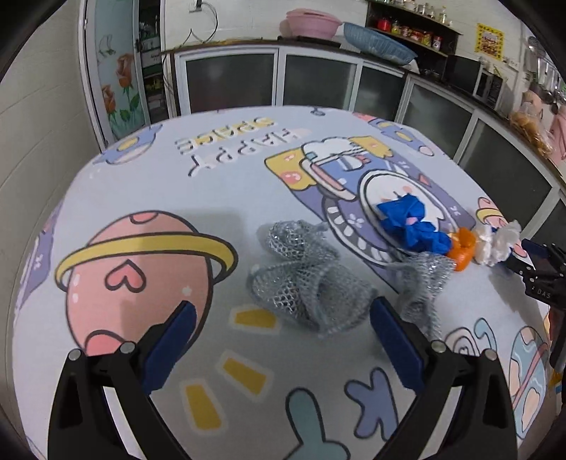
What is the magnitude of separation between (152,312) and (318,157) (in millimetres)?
262

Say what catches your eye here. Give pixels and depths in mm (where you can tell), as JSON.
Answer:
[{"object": "orange scrap", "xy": [462, 247], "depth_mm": 175}, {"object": "crumpled blue glove", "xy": [410, 220], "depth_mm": 183}, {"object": "pink basin", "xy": [311, 23]}, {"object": "blue basket", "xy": [378, 40]}, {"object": "white tissue ball", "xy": [495, 241]}, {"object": "crumpled silver mesh wad", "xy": [301, 279]}]

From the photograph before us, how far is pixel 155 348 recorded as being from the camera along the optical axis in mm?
66

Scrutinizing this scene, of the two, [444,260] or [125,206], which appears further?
[125,206]

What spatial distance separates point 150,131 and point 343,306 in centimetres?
42.0

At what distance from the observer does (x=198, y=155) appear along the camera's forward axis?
262mm

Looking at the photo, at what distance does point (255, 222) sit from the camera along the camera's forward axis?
0.648 feet

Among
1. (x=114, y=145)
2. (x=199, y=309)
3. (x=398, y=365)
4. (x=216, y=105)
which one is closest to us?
(x=398, y=365)

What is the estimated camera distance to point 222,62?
73.5 cm

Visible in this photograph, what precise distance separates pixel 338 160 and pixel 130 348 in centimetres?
29.6

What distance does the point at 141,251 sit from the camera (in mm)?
163

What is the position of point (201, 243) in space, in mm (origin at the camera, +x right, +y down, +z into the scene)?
(-69, 3, 176)

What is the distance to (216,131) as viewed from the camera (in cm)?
31.0

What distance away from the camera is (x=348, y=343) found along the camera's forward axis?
135mm

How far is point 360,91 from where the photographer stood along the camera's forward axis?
3.419 feet

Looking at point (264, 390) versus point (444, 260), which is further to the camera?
point (444, 260)

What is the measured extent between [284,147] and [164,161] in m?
0.17

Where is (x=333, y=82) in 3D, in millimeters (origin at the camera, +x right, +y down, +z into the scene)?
(283, -882, 952)
